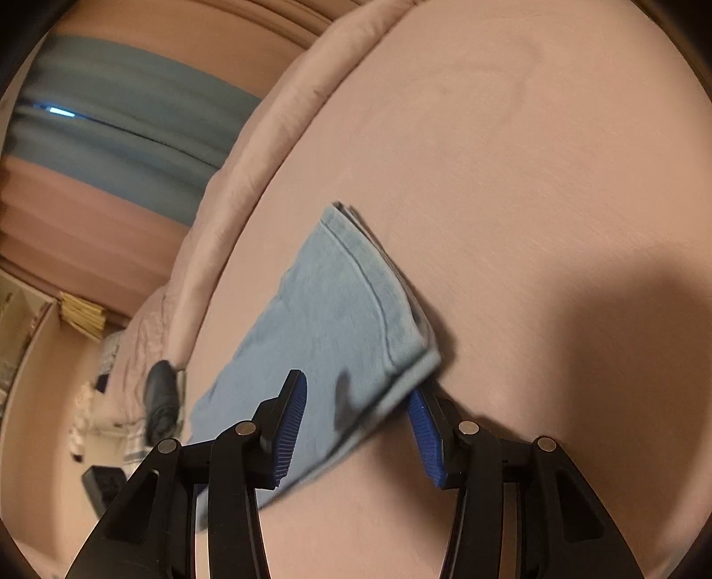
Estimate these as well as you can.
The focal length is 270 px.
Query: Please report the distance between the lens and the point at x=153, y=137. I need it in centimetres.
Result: 86
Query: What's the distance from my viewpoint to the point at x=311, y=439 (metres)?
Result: 0.13
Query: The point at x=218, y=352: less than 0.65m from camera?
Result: yes
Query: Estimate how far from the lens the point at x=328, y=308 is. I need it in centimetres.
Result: 16
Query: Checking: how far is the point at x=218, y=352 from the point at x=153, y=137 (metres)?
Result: 1.23
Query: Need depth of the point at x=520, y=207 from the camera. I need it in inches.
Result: 3
